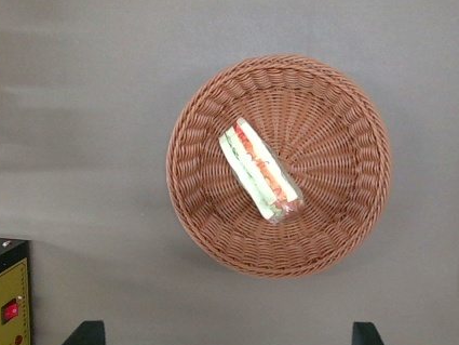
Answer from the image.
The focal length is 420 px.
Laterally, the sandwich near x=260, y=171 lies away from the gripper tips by 1.1 cm to the right.
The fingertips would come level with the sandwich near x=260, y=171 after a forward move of 34.4 cm.
